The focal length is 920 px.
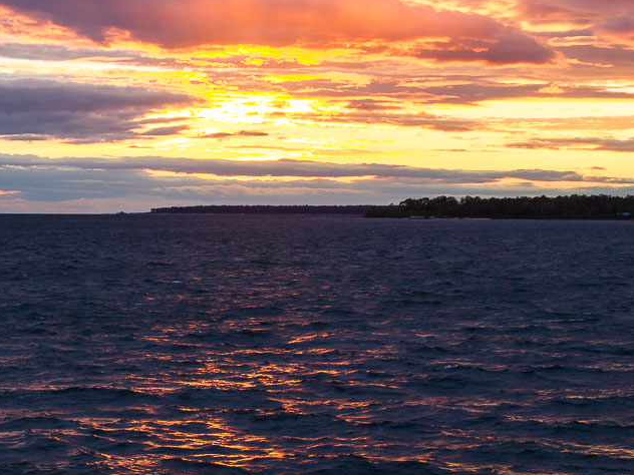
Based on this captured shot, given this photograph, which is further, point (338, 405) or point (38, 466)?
point (338, 405)

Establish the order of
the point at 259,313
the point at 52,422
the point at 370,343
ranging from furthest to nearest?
1. the point at 259,313
2. the point at 370,343
3. the point at 52,422

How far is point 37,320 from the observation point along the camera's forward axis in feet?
141

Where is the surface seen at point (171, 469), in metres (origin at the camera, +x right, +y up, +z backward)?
(-3.01, -4.79, -18.58)

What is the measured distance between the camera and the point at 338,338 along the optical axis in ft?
127

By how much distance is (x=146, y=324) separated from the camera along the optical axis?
139 feet

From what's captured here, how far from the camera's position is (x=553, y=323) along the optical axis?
1765 inches

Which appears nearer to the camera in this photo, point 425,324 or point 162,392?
point 162,392

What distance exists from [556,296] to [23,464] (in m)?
45.8

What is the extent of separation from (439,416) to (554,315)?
26010 millimetres

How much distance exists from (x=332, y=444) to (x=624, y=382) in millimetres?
12351

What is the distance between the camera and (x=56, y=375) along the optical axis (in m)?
29.1

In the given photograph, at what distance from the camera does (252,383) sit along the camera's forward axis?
2842cm

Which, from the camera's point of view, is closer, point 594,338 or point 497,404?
point 497,404

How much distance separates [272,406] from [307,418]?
69.4 inches

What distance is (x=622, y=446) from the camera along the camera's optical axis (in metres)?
21.1

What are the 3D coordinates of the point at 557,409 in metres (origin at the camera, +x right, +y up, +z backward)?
(6.40, -4.63, -24.96)

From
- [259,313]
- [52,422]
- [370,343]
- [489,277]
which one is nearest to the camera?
[52,422]

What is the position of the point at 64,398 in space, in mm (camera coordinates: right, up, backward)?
(-7132, -4559, -25361)

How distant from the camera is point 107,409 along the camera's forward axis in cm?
2412

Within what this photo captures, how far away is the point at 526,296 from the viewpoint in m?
58.9

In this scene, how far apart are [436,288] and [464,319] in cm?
1699

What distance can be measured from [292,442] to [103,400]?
681cm
